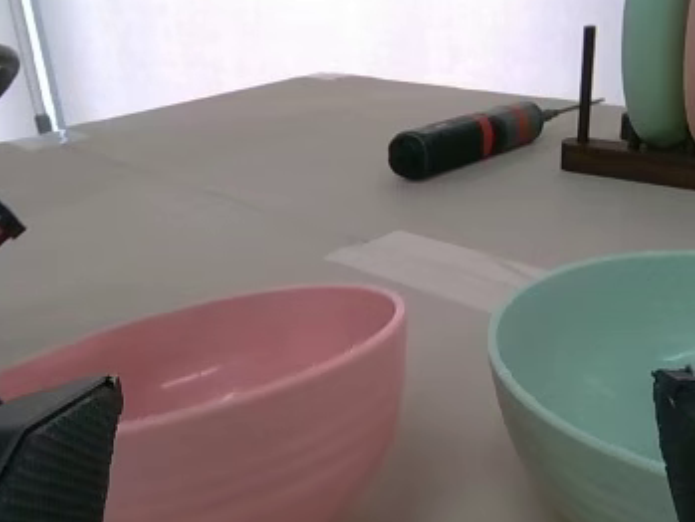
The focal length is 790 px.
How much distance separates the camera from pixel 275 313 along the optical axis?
10.89 inches

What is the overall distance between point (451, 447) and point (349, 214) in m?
0.274

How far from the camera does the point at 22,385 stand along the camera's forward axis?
23.2cm

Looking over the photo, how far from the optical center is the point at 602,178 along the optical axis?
21.80 inches

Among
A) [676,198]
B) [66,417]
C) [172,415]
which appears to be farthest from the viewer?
[676,198]

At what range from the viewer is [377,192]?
0.557 metres

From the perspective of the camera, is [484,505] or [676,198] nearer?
[484,505]

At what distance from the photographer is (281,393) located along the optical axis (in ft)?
0.570

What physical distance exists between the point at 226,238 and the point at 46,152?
33.0 centimetres

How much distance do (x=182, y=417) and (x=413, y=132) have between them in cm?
42.3

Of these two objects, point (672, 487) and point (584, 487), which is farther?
point (584, 487)

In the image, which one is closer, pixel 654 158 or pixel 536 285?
pixel 536 285

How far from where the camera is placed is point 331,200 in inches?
21.63

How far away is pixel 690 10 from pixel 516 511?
0.342 meters

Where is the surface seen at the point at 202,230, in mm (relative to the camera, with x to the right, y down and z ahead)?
(-93, -20, 504)

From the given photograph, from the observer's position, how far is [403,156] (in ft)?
1.845

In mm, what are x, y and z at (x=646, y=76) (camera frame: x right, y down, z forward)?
(182, -112, 494)

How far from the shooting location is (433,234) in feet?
1.544

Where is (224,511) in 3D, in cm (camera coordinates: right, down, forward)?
(-2.8, 5.7, 17.5)

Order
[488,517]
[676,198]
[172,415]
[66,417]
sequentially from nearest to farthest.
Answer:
[66,417] < [172,415] < [488,517] < [676,198]

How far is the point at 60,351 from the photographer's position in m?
0.250

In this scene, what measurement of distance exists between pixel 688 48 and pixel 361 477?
0.372m

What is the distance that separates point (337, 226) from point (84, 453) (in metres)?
0.413
